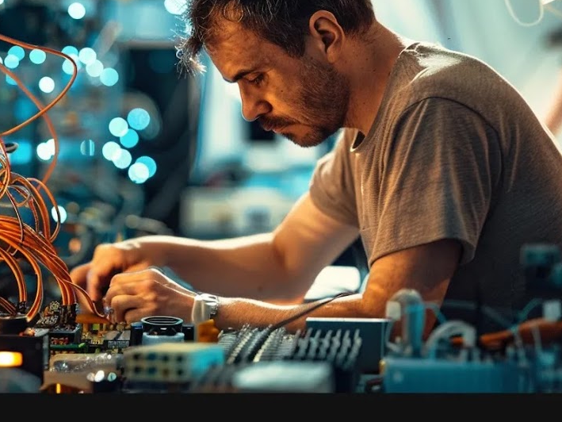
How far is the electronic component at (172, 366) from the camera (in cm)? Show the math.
Endpoints: (119, 368), (224, 363)
True span ≈ 16.3 cm
Span in pixels = √((224 - 119)² + (368 - 363)²) = 105 px
Focal length ≈ 1100 px
Depth = focal length × true span / span in pixels = 1100 × 16.3 / 105 = 170.8 cm
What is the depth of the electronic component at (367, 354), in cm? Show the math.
Endpoints: (305, 328), (390, 330)
True span ≈ 13.5 cm
Span in pixels = √((390 - 305)² + (330 - 328)²) = 85 px
Depth = focal length × true span / span in pixels = 1100 × 13.5 / 85 = 174.7 cm
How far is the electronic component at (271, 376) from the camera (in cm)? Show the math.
Endpoints: (197, 381), (335, 381)
True span ≈ 21.0 cm
Span in pixels = 335 - 197 = 138 px
Depth = focal length × true span / span in pixels = 1100 × 21.0 / 138 = 167.4 cm
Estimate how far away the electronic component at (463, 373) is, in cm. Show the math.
Endpoints: (381, 375), (527, 376)
True span ≈ 22.1 cm
Span in pixels = √((527 - 381)² + (376 - 375)²) = 146 px
Depth = focal length × true span / span in pixels = 1100 × 22.1 / 146 = 166.5 cm
